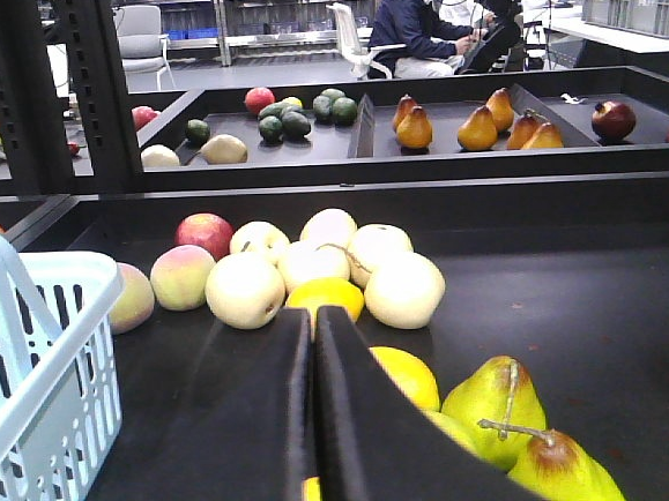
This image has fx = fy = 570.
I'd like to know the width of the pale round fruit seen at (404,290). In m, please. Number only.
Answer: 0.071
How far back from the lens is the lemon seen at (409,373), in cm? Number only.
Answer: 45.4
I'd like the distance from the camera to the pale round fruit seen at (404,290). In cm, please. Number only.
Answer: 57.5
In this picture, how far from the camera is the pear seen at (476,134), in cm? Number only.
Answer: 112.9
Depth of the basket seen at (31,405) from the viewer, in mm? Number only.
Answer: 319
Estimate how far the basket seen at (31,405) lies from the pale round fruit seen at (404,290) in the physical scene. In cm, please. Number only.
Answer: 35.8
